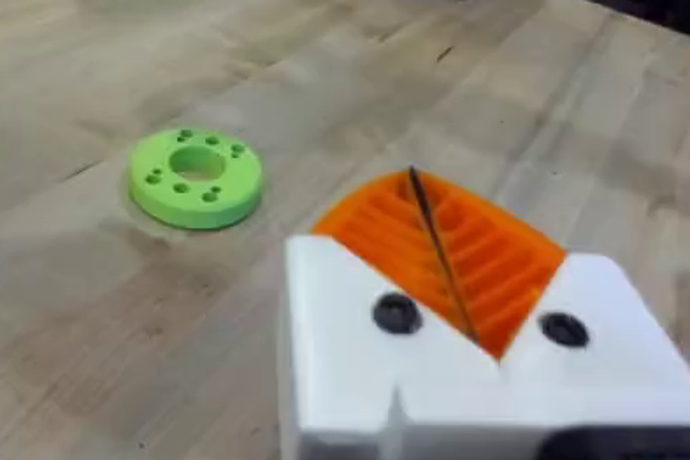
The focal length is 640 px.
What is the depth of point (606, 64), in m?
0.730
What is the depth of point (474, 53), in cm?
69.6
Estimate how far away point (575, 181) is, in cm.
52.3
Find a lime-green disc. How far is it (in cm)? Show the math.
Location: (194, 165)
Endpoints: (129, 179), (262, 179)
Size in the image = 262 - 129 = 133 px
True size ≈ 8.7 cm
Distance from the camera = focal length × true size / size in the image = 640 × 8.7 / 133 = 41.9 cm
